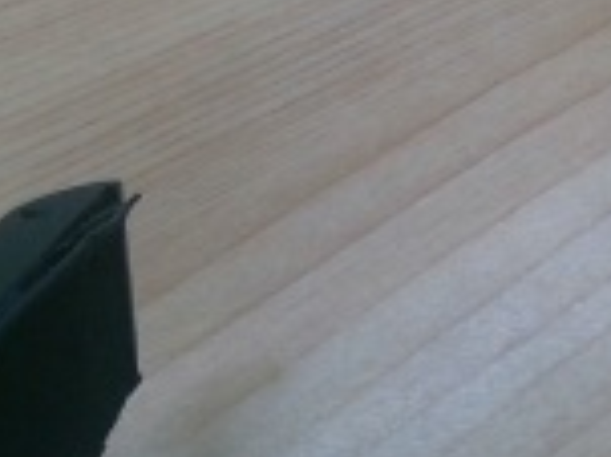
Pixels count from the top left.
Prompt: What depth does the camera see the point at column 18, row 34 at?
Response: Close to 0.163 m.

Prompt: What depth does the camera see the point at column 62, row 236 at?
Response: Close to 0.084 m.

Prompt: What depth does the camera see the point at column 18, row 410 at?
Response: Close to 0.074 m.

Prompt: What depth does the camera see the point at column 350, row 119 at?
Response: Close to 0.151 m.

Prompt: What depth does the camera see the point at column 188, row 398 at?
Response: Close to 0.130 m.

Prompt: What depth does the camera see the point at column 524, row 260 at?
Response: Close to 0.137 m.

